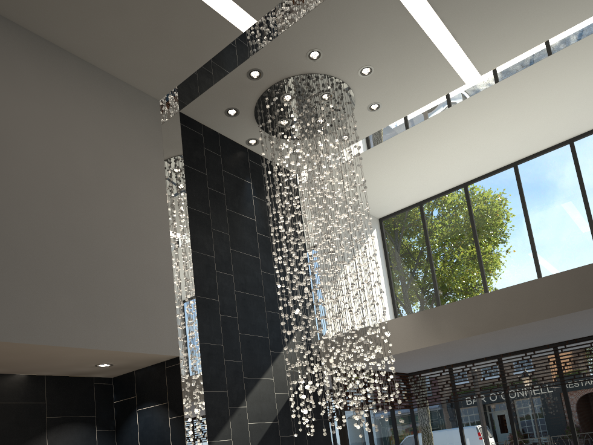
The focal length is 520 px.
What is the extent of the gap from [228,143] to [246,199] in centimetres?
79

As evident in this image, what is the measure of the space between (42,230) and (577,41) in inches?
254

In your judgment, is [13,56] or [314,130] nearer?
[13,56]

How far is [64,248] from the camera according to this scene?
4.96 meters

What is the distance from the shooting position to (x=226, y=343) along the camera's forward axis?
20.0 ft

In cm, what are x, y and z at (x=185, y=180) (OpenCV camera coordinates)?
(-135, -48, 662)

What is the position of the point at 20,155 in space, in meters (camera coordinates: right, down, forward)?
(-2.50, -0.58, 5.01)

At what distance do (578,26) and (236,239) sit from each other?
465 cm

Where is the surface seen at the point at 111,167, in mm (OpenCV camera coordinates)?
(-1945, -549, 5791)

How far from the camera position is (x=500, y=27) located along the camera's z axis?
6.44 m

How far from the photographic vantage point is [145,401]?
567cm

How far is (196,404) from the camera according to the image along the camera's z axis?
5.39 metres

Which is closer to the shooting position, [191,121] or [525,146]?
[191,121]

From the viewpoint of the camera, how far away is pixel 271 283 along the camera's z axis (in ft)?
23.6

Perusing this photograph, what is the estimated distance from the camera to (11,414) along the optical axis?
5115 millimetres

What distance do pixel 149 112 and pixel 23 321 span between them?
3079 millimetres

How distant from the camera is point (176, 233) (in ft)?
20.2

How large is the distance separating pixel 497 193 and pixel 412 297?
89.9 inches

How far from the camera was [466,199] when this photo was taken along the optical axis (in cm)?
959

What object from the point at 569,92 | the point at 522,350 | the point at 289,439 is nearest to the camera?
the point at 289,439

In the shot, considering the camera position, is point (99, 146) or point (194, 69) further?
point (194, 69)

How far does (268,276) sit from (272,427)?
2.07 metres

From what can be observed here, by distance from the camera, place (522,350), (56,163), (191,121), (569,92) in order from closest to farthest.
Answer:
(56,163), (191,121), (569,92), (522,350)
